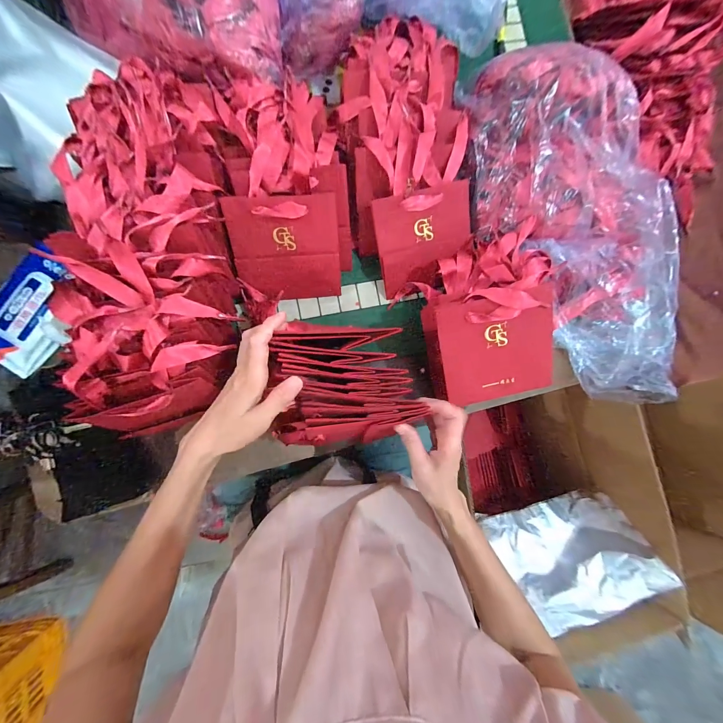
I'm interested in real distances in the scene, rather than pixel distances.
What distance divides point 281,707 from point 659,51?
34.71 inches

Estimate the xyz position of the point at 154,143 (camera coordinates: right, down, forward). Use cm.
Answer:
(-23.1, -24.3, 33.8)

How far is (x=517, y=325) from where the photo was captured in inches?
14.64

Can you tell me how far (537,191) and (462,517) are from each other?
1.383 feet

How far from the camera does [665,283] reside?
395 millimetres

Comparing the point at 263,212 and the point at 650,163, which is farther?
the point at 650,163

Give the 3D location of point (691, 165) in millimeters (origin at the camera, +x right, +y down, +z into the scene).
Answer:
(556, -330, 511)

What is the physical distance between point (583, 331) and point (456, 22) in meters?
0.494

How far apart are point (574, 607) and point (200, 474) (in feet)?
2.457

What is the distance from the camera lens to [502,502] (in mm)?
859

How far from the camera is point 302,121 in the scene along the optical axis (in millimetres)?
377

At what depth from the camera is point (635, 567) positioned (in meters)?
0.590

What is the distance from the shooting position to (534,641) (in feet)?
1.134

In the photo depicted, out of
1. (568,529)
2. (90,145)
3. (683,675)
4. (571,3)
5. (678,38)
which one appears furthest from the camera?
(683,675)

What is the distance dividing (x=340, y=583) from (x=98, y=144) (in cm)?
49.8

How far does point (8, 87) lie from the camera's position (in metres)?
0.356

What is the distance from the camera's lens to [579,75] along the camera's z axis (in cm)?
36.7

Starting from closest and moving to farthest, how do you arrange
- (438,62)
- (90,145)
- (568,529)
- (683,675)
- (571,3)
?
(90,145), (438,62), (571,3), (568,529), (683,675)

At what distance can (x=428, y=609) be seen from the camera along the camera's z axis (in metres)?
0.249

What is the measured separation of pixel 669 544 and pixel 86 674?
900 millimetres

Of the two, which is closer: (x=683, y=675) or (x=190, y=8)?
(x=190, y=8)

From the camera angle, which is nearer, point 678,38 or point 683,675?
point 678,38

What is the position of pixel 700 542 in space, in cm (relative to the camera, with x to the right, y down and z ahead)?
(129.6, 69.0, 116.0)
